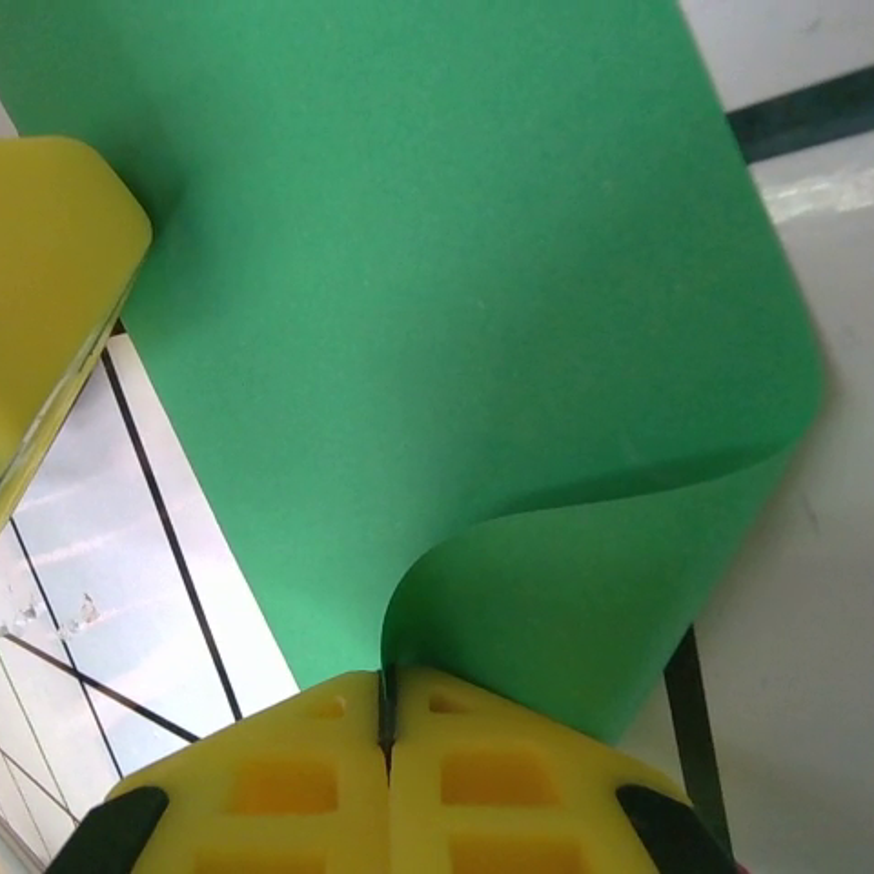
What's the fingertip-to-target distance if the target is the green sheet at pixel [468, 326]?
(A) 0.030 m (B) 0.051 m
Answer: (B)
